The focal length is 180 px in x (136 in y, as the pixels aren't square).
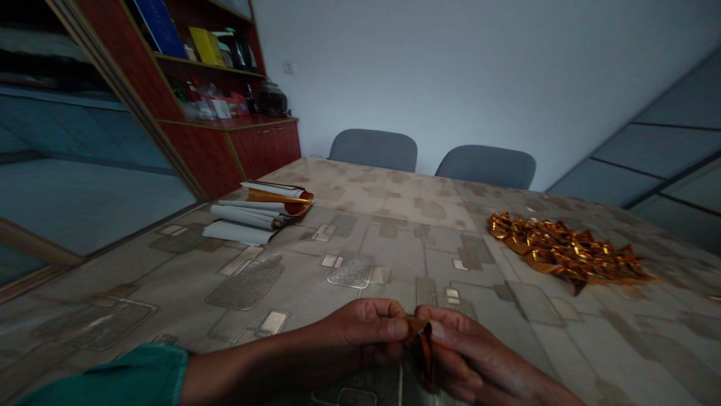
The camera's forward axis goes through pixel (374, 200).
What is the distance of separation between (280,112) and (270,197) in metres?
1.468

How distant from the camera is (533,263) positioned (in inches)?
13.96

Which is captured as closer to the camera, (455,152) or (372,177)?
(372,177)

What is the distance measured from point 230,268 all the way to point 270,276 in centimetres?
6.5

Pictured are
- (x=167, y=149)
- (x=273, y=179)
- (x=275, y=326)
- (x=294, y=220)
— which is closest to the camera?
(x=275, y=326)

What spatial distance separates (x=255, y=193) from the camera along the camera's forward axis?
1.363ft

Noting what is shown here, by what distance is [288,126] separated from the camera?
1.507 meters

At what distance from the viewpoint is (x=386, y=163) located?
798 millimetres

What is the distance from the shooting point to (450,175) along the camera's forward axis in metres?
0.788

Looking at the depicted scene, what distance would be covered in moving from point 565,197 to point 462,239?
2.162ft

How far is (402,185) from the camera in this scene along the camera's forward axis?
2.079 ft

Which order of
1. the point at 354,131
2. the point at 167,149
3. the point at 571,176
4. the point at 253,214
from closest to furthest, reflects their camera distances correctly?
1. the point at 253,214
2. the point at 354,131
3. the point at 167,149
4. the point at 571,176

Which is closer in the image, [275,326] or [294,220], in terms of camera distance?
[275,326]

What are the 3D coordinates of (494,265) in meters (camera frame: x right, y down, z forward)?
(0.235, 0.170, 0.347)

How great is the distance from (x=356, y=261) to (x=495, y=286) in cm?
24.9

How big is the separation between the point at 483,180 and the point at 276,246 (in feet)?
2.730

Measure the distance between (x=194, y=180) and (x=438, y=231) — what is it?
161.8cm

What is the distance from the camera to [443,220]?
0.465 metres

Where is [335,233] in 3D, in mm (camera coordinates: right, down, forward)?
(-81, 91, 371)

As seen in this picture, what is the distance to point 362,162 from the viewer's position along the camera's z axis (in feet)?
2.588

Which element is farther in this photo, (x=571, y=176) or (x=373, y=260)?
(x=571, y=176)

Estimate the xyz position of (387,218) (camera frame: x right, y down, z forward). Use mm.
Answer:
(34, 59, 446)

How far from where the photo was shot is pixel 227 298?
0.784ft
